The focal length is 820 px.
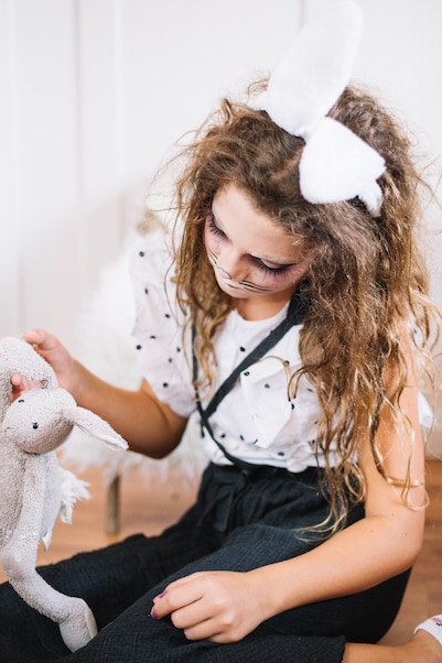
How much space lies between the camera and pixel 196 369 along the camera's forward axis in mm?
975

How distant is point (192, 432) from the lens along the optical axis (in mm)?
1265

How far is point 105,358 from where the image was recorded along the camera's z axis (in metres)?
1.28

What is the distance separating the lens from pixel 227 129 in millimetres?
796

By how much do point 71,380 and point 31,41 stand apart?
979mm

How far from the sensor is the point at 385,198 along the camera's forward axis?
2.52ft

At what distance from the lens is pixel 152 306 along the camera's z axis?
3.24 feet

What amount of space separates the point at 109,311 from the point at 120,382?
0.12 metres

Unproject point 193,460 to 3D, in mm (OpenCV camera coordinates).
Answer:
(-43, 200, 1269)

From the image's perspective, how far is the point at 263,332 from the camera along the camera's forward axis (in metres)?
0.91

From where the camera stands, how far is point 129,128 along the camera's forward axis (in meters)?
1.65

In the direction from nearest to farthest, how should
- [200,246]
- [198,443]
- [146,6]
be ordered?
[200,246]
[198,443]
[146,6]

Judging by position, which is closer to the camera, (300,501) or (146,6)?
(300,501)

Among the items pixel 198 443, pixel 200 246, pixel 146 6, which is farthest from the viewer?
pixel 146 6

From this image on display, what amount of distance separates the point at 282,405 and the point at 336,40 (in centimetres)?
40

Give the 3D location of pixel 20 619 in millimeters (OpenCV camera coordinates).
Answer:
(-203, 291, 829)

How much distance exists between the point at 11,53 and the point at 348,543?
1.26 metres

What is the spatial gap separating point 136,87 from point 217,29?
0.65 ft

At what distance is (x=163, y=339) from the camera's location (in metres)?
1.01

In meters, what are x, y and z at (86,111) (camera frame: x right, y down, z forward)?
(-0.27, -0.44, 1.66)

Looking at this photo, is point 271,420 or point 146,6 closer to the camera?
point 271,420

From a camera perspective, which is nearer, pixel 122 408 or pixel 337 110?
pixel 337 110

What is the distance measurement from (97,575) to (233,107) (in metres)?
0.53
